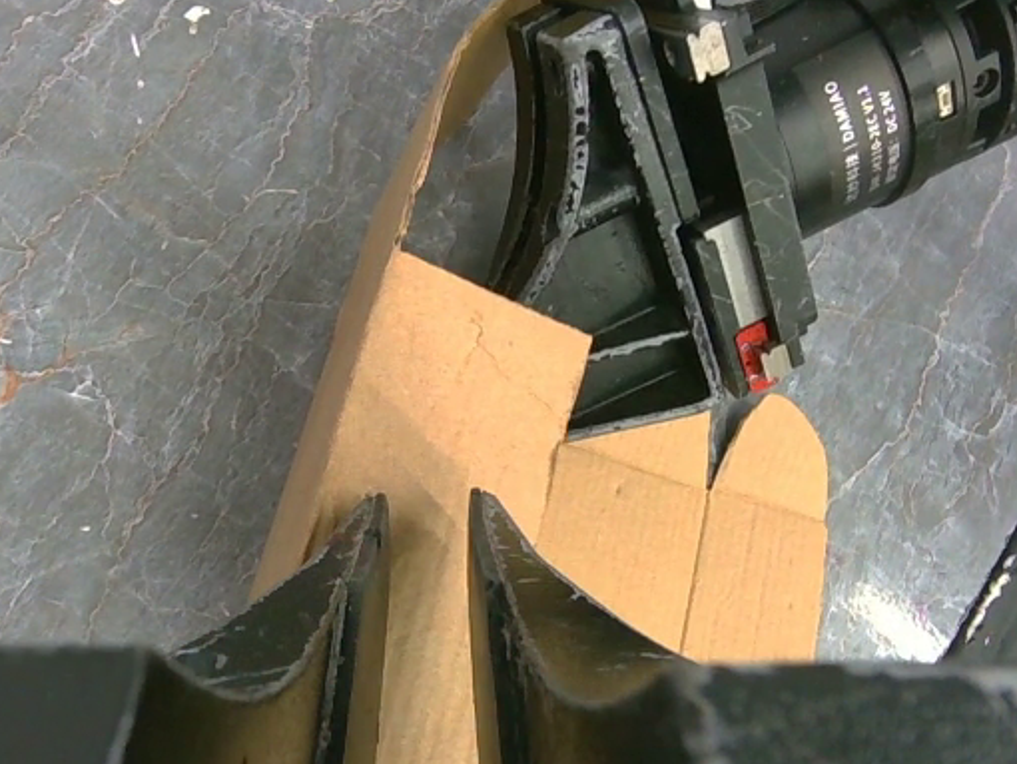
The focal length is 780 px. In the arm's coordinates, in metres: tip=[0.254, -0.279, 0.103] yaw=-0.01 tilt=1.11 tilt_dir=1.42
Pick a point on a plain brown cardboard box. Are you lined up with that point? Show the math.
Plain brown cardboard box: at (445, 393)
Going straight down, the gripper lands at: (416, 520)
Gap right in the picture ≈ 0.006 m
Gap up in the picture ≈ 0.026 m
Picture right, in the arm's axes = (cos(yaw), sin(yaw)) = (cos(-0.01), sin(-0.01)) = (1.000, -0.010)
Picture up, in the arm's axes = (-sin(yaw), cos(yaw)) = (0.010, 1.000)
Move = gap right × picture right + gap up × picture up = 0.006 × (1.000, -0.010) + 0.026 × (0.010, 1.000) = (0.006, 0.026) m
New position = tip + move = (0.254, -0.279) + (0.006, 0.026) = (0.260, -0.253) m
Length of the move = √(0.006² + 0.026²) = 0.027 m
Lined up (within 0.02 m)? 0.027 ≥ 0.02, so no
